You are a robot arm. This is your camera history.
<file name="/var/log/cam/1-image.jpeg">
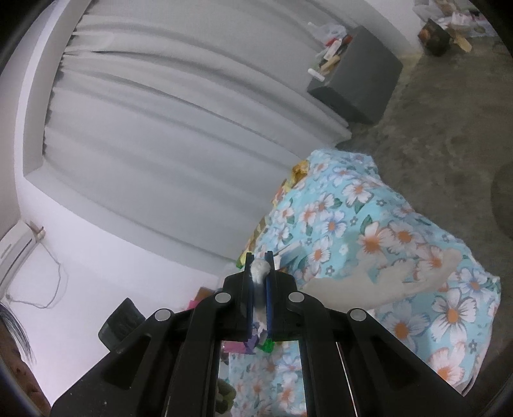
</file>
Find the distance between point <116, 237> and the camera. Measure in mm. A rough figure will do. ~1200 mm.
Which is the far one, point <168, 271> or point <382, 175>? Point <168, 271>.
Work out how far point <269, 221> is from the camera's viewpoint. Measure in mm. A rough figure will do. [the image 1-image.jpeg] ~578 mm.
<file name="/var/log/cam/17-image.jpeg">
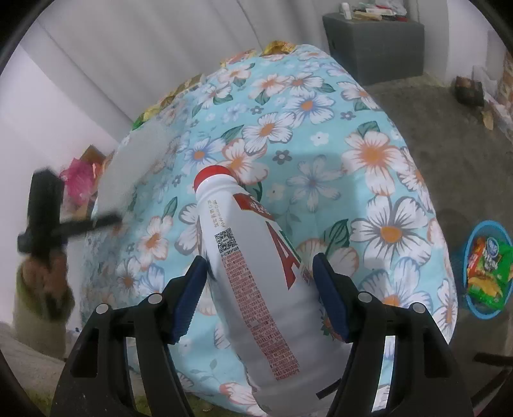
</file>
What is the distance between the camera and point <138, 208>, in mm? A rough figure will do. ~250 mm.
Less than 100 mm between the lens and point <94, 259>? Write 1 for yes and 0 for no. 0
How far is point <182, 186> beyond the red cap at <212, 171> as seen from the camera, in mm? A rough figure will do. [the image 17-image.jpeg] ~61 mm.
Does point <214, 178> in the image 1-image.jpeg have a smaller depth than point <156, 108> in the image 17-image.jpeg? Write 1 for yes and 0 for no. 0
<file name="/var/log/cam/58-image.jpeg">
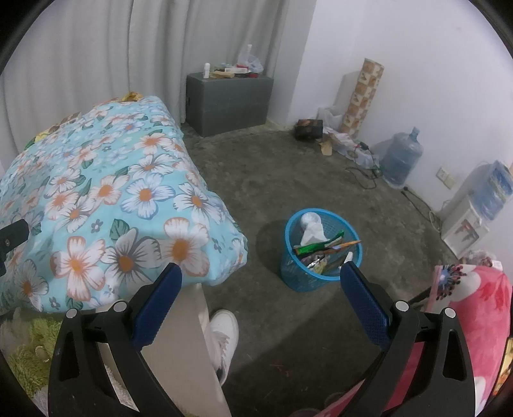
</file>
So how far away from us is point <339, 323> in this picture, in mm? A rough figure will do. ~600 mm.
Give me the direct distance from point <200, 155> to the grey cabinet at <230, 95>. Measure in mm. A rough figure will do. ~448 mm.
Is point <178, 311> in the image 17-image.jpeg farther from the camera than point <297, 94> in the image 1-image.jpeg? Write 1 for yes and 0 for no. 0
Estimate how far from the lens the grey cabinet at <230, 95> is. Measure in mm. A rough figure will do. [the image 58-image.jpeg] ~1119 mm.
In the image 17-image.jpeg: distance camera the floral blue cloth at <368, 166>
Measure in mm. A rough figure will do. ~147 mm.
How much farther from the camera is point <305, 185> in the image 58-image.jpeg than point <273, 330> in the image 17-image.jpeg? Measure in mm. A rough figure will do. 975 mm.
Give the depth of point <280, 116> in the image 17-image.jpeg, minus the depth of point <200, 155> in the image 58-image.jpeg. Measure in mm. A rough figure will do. -872 mm.
